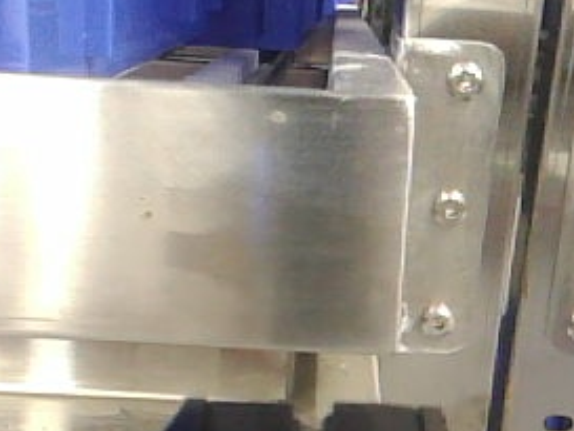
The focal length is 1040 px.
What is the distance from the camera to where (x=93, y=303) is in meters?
0.27

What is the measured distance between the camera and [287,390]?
319 millimetres

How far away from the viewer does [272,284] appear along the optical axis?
0.27 metres

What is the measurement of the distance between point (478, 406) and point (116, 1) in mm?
221

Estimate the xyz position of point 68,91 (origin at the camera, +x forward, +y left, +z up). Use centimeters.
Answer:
(26.3, 5.5, 3.1)

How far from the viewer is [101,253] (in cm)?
26.8

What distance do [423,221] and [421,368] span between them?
0.07 m

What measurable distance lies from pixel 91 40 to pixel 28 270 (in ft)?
0.26

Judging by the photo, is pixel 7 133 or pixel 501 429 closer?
pixel 7 133

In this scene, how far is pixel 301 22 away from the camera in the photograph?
2.560 feet

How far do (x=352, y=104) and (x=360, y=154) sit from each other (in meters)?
0.01

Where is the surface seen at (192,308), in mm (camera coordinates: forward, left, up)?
(271, 25, -24)

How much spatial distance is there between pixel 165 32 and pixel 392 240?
8.95 inches

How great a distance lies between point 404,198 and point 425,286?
4.73 inches

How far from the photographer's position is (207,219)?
0.27 meters

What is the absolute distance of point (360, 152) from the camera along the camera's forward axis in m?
0.27

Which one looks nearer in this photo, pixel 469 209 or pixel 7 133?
pixel 7 133

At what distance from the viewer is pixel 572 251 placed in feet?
1.32

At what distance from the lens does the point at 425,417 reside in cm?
11.7

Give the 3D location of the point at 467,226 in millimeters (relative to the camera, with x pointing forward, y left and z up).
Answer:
(390, -68, -4)
